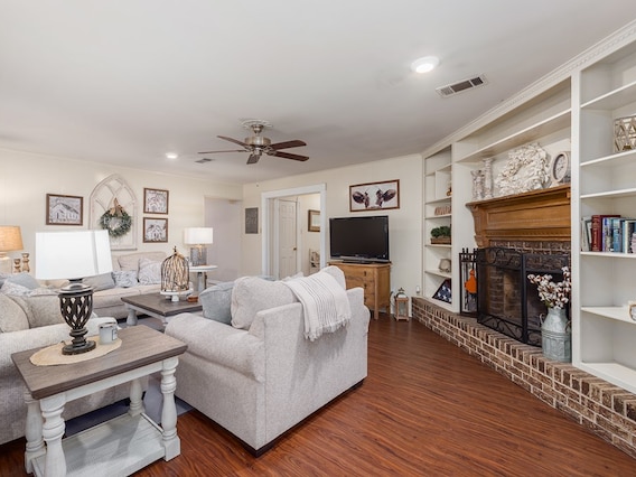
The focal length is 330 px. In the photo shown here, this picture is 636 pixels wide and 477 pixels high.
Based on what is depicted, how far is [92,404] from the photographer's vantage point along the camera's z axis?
215 cm

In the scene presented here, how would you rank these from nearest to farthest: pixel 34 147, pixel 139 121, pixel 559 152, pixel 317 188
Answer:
pixel 559 152
pixel 139 121
pixel 34 147
pixel 317 188

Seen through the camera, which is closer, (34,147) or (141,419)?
(141,419)

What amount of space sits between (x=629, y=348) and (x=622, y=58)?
6.34 ft

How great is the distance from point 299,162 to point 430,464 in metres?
4.42

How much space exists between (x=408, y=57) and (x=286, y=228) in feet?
18.0

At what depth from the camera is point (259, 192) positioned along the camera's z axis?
713 cm

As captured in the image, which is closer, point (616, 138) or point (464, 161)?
point (616, 138)

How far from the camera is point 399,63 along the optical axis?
2294 millimetres

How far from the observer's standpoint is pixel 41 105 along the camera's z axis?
113 inches

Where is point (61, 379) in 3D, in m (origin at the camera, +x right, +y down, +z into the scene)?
(-1.07, 0.59, 1.34)

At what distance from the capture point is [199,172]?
6002 millimetres

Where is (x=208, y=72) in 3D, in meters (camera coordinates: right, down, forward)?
(-0.80, -1.21, 2.36)

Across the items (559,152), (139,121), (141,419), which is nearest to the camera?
(141,419)

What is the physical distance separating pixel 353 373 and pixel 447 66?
237 centimetres

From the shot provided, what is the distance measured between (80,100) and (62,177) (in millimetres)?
2662

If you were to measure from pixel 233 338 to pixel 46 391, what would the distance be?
2.79ft

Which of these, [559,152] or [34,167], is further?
[34,167]

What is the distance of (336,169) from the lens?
19.1 ft

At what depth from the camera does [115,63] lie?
2.21 meters

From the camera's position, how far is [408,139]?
4.13m

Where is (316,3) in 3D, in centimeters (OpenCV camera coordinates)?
(-1, -120, 168)

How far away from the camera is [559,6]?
1759 mm
